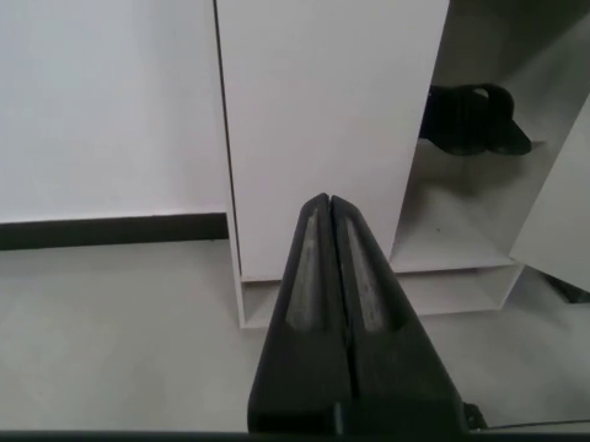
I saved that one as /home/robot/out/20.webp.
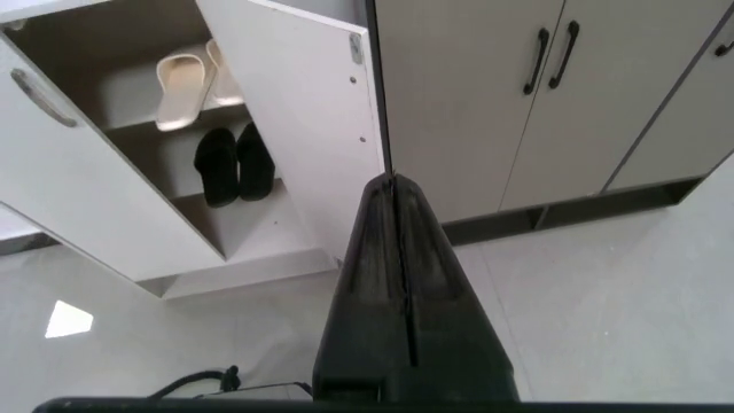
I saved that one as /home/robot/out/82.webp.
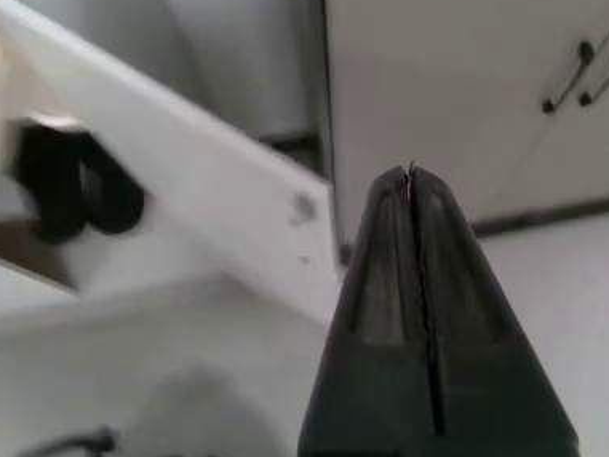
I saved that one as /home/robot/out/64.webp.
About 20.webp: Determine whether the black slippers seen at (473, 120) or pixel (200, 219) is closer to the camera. The black slippers seen at (473, 120)
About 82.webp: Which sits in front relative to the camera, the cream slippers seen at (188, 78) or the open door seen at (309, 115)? The open door
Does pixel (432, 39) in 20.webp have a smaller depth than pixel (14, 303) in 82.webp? Yep
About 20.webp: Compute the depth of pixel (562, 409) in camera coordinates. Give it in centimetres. 74.5 cm
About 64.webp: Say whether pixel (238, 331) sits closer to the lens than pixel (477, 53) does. Nope
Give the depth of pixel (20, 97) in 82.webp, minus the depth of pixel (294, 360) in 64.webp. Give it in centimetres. -65.1 cm
